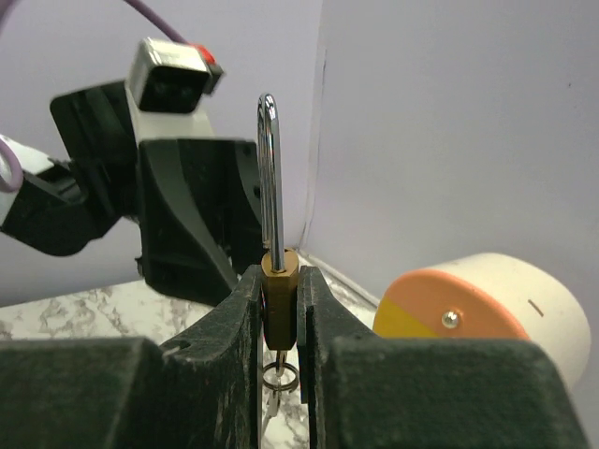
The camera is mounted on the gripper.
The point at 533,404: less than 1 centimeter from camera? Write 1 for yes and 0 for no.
0
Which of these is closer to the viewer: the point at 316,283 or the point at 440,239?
the point at 316,283
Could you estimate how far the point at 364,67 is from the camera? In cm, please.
roughly 79.8 centimeters
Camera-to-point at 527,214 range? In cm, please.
roughly 57.0 centimeters
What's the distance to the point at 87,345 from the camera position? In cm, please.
roughly 3.4 centimeters
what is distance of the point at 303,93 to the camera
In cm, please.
roughly 90.1 centimeters
